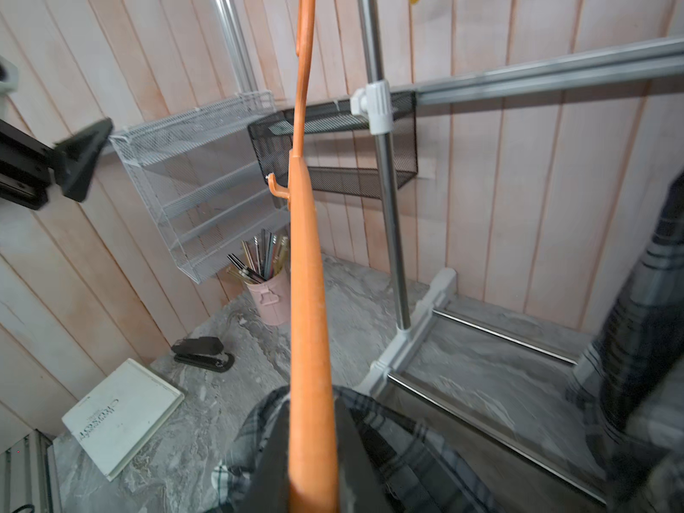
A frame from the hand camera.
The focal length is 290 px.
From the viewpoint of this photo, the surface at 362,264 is 85.0 centimeters away.
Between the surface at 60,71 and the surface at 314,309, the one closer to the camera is the surface at 314,309.
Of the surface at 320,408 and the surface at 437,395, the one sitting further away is the surface at 437,395.
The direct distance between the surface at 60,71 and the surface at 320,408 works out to 74.2 centimeters.
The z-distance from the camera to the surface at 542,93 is 42.1 centimeters.
